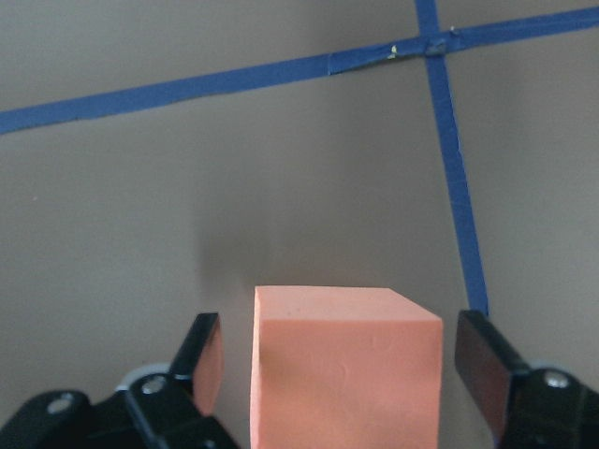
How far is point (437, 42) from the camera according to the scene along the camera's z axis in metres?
0.202

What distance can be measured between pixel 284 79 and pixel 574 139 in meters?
0.143

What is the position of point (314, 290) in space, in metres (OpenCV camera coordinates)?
(0.003, 0.029, 0.191)

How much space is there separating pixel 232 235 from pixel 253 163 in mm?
33

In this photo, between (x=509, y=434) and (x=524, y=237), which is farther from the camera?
(x=524, y=237)

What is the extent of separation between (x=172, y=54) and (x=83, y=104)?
4.3cm

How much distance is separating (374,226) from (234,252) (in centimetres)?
6.5

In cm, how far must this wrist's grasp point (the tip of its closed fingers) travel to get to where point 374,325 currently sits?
2.1

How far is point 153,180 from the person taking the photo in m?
0.190

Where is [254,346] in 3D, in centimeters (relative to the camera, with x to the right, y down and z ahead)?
(-2.3, 5.4, 19.2)

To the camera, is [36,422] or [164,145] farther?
[164,145]

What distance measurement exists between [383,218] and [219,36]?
109 mm

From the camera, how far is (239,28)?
0.191 metres

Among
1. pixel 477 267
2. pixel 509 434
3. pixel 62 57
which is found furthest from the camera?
pixel 477 267

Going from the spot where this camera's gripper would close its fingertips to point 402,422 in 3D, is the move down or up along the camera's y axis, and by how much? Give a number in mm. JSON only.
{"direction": "down", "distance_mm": 27}

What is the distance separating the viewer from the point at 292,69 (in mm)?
195

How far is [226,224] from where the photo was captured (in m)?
0.194

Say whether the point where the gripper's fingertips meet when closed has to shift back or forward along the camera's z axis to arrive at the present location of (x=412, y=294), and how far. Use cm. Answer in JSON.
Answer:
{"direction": "forward", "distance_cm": 4.7}

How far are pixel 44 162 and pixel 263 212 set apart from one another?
94 millimetres

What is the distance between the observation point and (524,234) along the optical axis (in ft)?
0.696

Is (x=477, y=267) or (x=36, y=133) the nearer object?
(x=36, y=133)

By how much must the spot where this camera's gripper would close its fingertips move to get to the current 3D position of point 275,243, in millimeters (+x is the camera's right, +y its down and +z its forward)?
(-26, -29, 38)

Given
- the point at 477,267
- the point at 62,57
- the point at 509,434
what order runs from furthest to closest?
the point at 477,267 → the point at 62,57 → the point at 509,434

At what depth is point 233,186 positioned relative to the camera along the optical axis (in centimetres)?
19.4

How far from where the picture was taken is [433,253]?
0.207 m

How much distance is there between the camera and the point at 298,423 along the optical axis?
5.47 inches

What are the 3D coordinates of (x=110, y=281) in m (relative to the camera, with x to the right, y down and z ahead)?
(-0.085, 0.025, 0.189)
